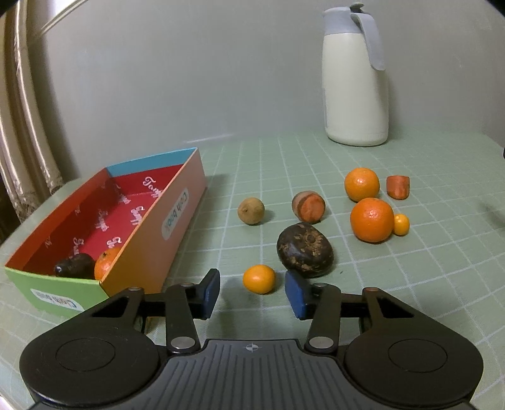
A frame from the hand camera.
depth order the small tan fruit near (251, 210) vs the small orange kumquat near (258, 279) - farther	the small tan fruit
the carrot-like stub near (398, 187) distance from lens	23.1cm
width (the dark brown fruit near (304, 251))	4.6cm
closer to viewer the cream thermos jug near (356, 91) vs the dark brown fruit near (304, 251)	the dark brown fruit
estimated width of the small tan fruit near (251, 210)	2.7cm
